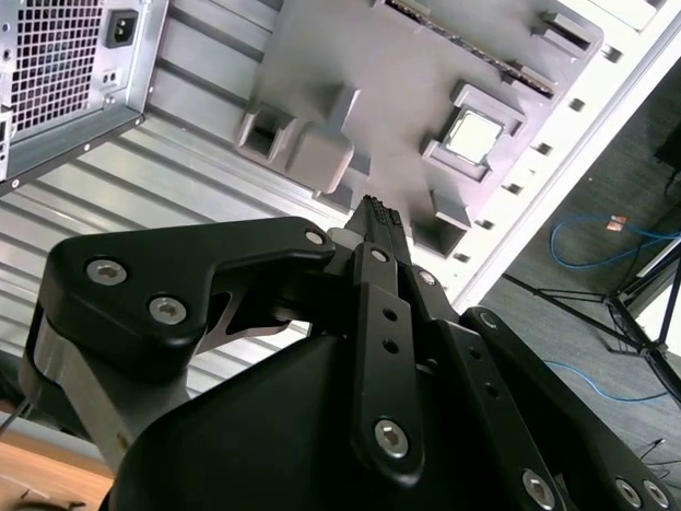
[request] How far off is pixel (566,326) from whoever took this picture (cm)?
[reply] 148.9 cm
[request] Work out which of pixel (612,256) and pixel (253,134) is closer to the camera.
[reply] Pixel (253,134)
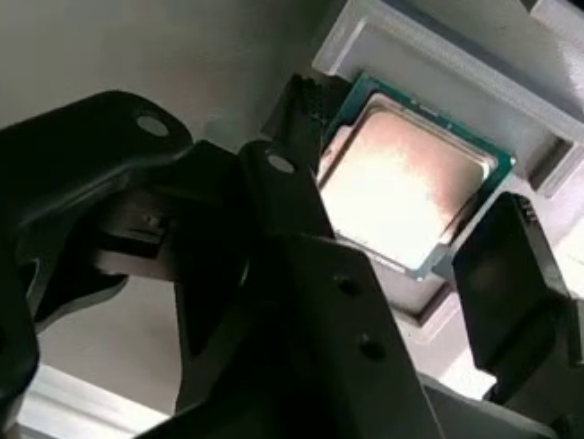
[request] How far off is pixel (165,65) from whoever took this picture (cm)?
[reply] 15.3 cm
[request] Work out which of pixel (144,267) and pixel (563,253) is closer to the camera.
[reply] Pixel (144,267)
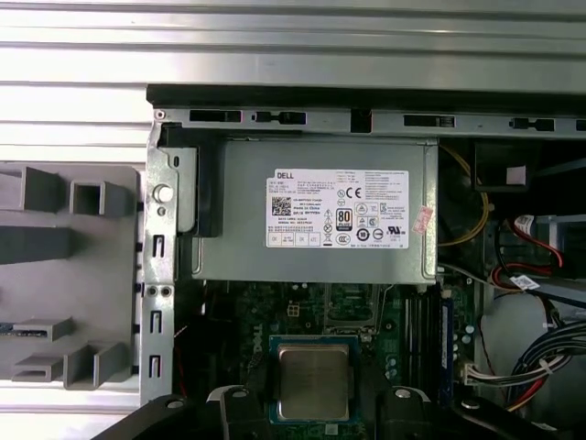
[request] How far off is the cpu at (313,378) from whoever took this picture (cm)?
[reply] 15.1 cm
[request] Work out which of pixel (23,249) and pixel (302,26) is closer to the camera.
[reply] Pixel (23,249)
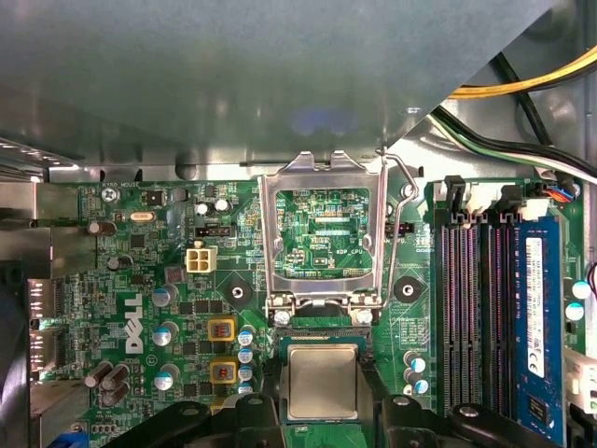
[request] How far off is pixel (499,364) from whoever took this picture (cm)?
[reply] 15.8 cm
